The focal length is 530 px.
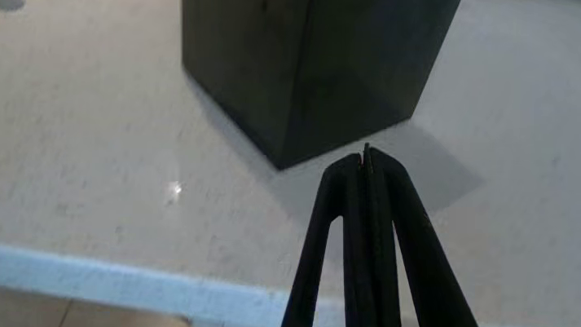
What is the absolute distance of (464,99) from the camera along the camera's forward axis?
442 millimetres

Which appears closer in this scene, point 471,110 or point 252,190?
point 252,190

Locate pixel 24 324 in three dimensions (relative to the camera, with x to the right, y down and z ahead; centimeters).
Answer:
(-53.6, 32.8, 108.5)

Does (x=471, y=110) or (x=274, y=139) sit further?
(x=471, y=110)

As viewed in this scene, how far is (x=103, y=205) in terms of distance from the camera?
30.9cm

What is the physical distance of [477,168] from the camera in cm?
38.2

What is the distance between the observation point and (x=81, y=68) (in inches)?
15.36

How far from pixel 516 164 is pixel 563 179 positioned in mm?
38

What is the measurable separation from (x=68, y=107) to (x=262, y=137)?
132 mm

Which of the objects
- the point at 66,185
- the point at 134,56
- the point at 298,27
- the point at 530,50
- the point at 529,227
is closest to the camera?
the point at 298,27

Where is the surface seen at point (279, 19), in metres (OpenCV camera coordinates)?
(-0.005, -0.076, 0.285)

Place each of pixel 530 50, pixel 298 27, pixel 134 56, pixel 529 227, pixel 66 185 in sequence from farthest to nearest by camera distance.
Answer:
1. pixel 530 50
2. pixel 134 56
3. pixel 529 227
4. pixel 66 185
5. pixel 298 27

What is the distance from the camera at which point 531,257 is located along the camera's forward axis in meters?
0.329

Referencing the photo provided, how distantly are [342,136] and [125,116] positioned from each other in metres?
0.146

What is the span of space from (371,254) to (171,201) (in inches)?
9.42

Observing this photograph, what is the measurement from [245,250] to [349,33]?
134mm

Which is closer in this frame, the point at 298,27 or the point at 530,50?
the point at 298,27

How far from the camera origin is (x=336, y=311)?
0.285 meters

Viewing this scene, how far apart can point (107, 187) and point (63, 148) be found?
43 millimetres

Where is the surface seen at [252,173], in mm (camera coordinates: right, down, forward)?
(-24, 7, 344)

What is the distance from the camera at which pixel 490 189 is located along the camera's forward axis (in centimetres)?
36.8

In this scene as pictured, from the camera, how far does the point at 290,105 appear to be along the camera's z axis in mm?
305

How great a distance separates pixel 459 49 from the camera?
50.0cm
